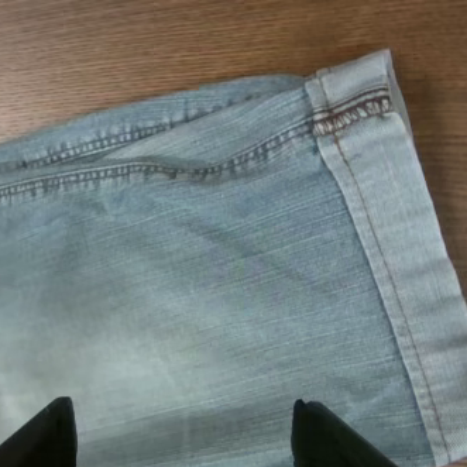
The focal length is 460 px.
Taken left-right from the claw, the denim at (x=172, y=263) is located 1.3 cm left.
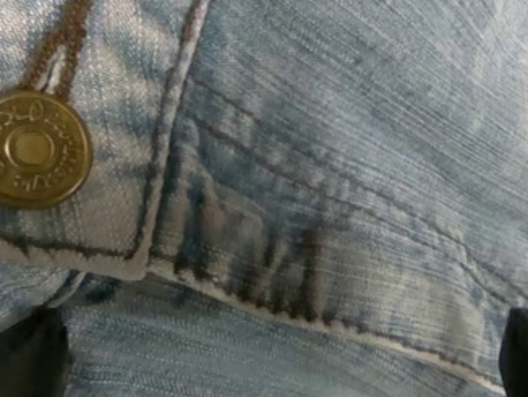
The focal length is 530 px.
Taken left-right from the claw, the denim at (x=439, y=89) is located 4.5 cm right.
